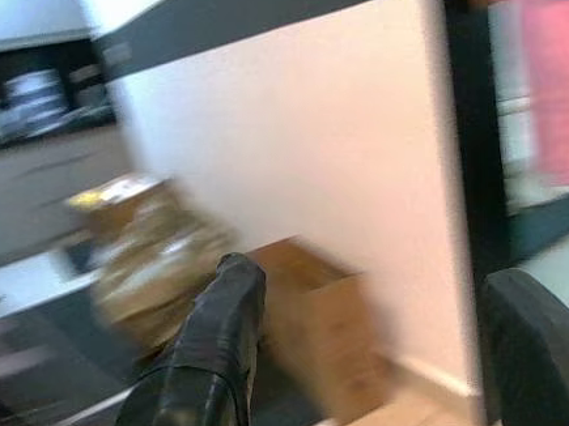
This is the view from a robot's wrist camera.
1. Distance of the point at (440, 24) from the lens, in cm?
The camera sees the point at (440, 24) at a depth of 92 cm.
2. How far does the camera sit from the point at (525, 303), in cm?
The distance from the camera to the point at (525, 303) is 8 cm.
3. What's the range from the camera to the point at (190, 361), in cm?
Relative to the camera, the point at (190, 361) sits at a depth of 7 cm.
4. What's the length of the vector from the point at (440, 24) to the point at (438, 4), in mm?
The point at (440, 24) and the point at (438, 4) sit about 32 mm from each other.
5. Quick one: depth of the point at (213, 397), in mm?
The point at (213, 397) appears at a camera distance of 67 mm.
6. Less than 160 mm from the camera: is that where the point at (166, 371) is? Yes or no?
yes
